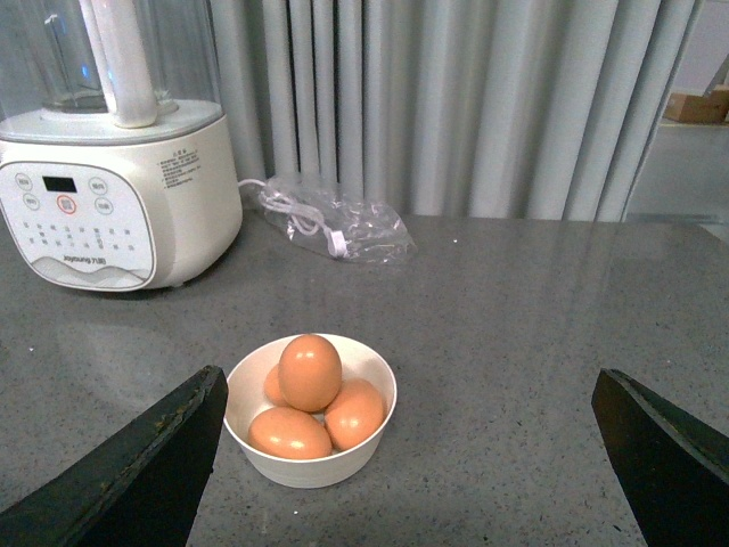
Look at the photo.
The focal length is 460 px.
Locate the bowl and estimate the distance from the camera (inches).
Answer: (309, 467), 11 in
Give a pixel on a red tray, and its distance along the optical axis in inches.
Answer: Not found
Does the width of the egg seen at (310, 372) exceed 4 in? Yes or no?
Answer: No
